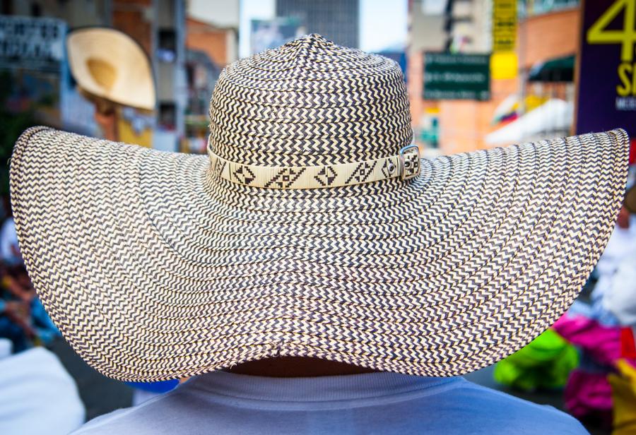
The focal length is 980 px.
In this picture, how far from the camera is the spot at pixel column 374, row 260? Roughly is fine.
around 808 mm
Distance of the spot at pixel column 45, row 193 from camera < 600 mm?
no
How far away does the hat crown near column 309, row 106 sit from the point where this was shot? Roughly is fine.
around 828 mm
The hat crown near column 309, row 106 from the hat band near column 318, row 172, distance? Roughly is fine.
around 57 mm
